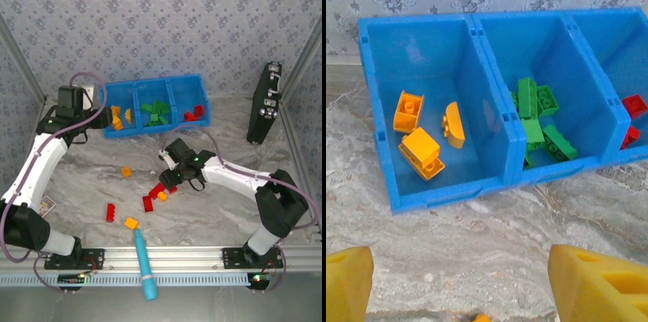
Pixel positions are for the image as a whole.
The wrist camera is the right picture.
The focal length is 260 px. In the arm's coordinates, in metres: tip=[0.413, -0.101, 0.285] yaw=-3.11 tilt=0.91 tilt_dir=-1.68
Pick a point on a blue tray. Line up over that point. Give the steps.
Blue tray: pixel (382, 154)
Spot straight below the gripper: (424, 280)
Gap right in the image ≈ -0.053 m
Gap up in the image ≈ 0.113 m
Image right, in the arm's axes = (cos(yaw), sin(yaw)) = (cos(-3.11), sin(-3.11)) = (-1.000, -0.032)
Image up, in the arm's axes = (-sin(yaw), cos(yaw)) = (0.032, -1.000)
Move = gap right × image right + gap up × image up = -0.053 × (-1.000, -0.032) + 0.113 × (0.032, -1.000) = (0.057, -0.111) m
New position = tip + move = (0.413, -0.101) + (0.057, -0.111) = (0.470, -0.212) m
Distance to move = √(0.057² + (-0.111)²) = 0.125 m
Lined up already (within 0.02 m)? 0.125 ≥ 0.02, so no
